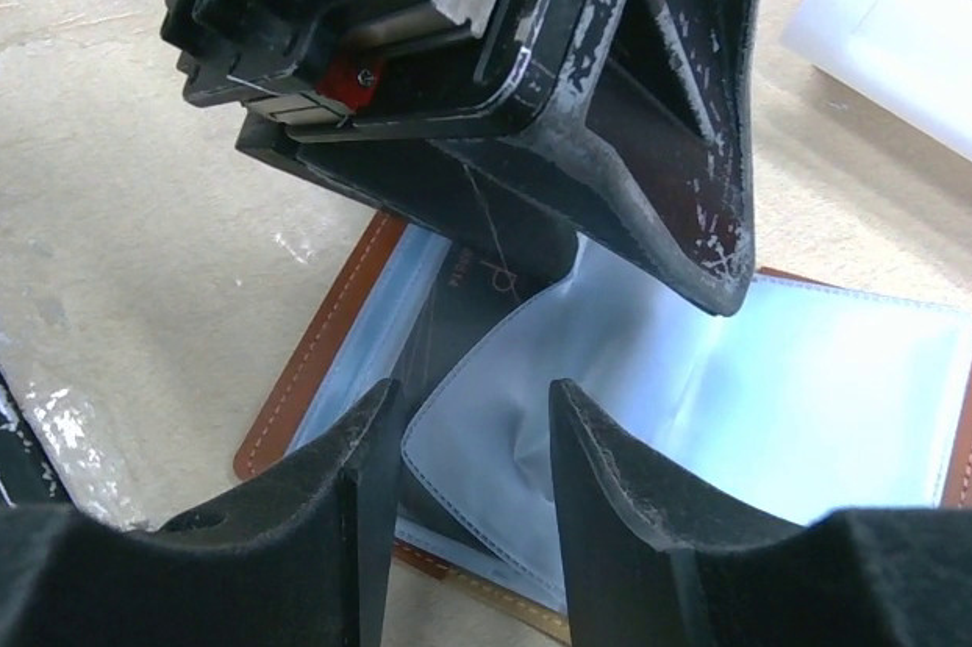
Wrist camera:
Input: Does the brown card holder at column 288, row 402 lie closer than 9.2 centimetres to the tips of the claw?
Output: yes
